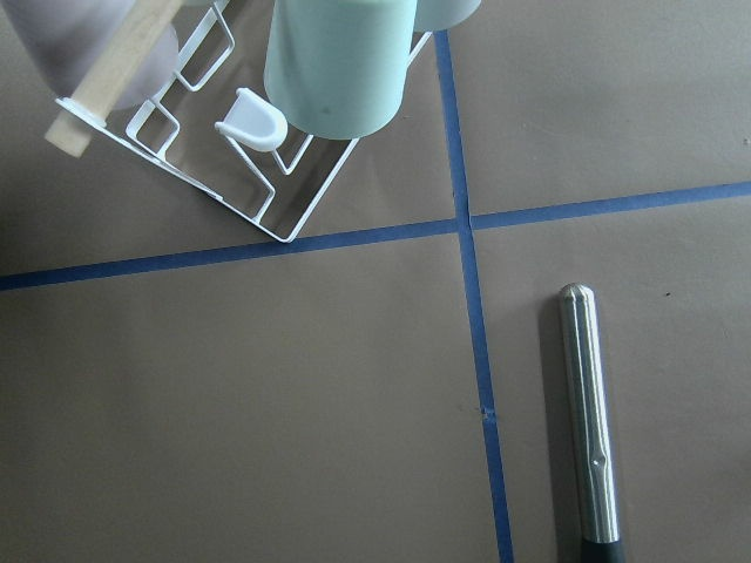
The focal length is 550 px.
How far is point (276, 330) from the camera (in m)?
0.375
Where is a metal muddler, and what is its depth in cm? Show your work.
Position in the image: (599, 504)
Edges: (573, 425), (607, 422)
Size in the image = √((607 - 573)² + (425 - 422)²) = 34 px
Physical size ≈ 2.2 cm
Distance from the camera = focal length · physical size / size in the image = 550 · 2.2 / 34 = 35.6 cm
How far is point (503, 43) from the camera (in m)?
0.376
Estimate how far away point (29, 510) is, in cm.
37.1
